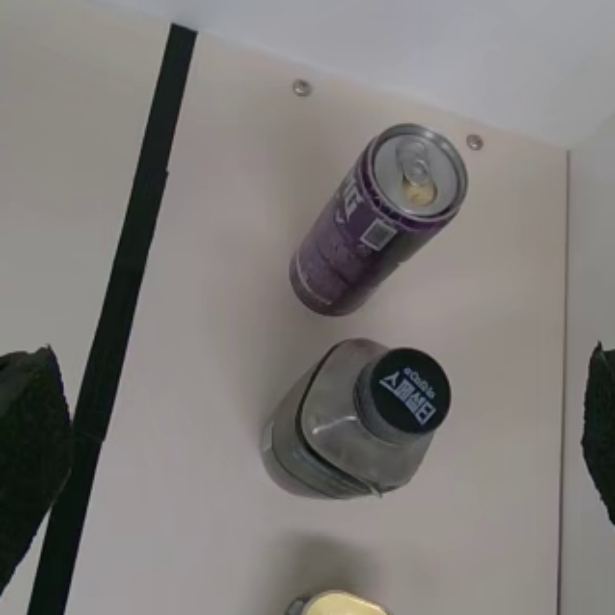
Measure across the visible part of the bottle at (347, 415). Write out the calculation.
Physical span ≈ 7.2 cm
Edges: (294, 387), (423, 457)
Apparent span = √((423 − 294)² + (457 − 387)²) = 147 px
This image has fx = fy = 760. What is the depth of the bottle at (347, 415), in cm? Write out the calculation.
Depth = focal length × physical span ÷ apparent span = 760 × 7.2 ÷ 147 = 37.2 cm
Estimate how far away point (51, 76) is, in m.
0.484
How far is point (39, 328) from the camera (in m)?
0.435
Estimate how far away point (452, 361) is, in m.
0.523
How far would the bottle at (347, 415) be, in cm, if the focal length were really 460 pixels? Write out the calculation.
Depth = focal length × physical span ÷ apparent span = 460 × 7.2 ÷ 147 = 22.5 cm
